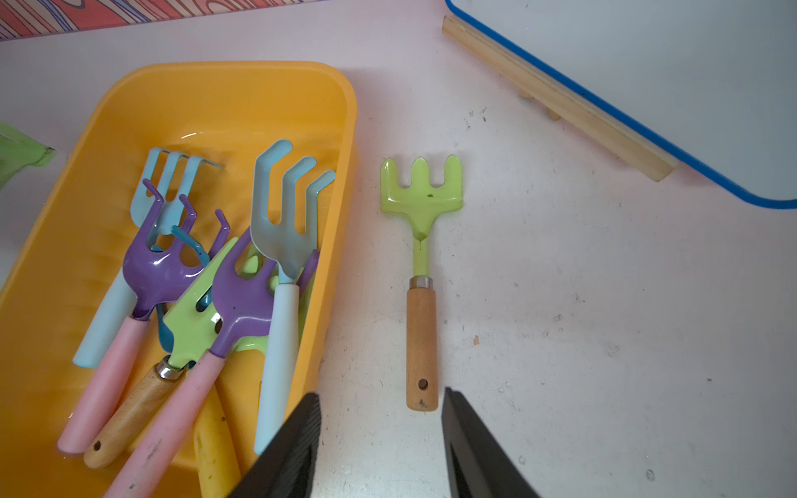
- the wooden handle at pixel (421, 301) separation from fingertips: 0.118 metres
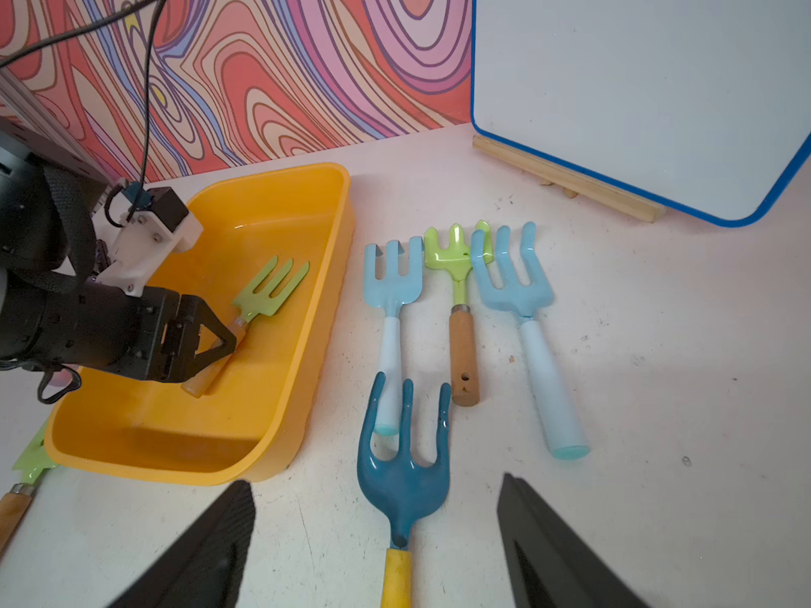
- the wooden stand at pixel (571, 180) separation from fingertips: 0.364 metres
